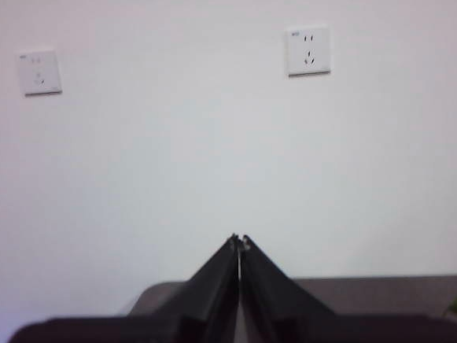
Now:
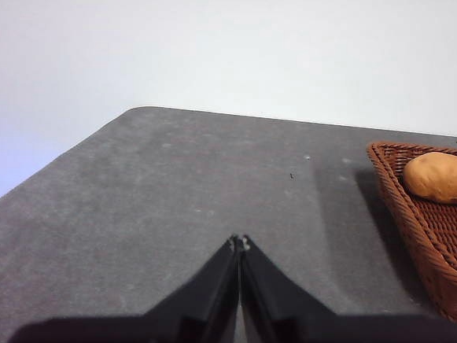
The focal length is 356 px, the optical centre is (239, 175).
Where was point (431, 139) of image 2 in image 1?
[421, 284]
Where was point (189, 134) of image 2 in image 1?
hidden
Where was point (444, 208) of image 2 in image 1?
out of view
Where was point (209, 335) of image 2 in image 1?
on the gripper
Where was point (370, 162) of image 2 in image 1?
hidden
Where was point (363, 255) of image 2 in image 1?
out of view
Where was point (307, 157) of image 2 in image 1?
hidden
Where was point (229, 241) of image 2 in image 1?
on the gripper
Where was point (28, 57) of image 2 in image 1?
[48, 257]
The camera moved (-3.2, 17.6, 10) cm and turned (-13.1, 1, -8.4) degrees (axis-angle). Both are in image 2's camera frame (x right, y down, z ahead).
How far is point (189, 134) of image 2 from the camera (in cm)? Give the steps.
Same point in image 1: hidden, so can't triangulate
Depth by eye ~ 64.6 cm
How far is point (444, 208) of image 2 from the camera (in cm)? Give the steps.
Same point in image 1: out of view, so can't triangulate
Depth by eye ~ 44.8 cm
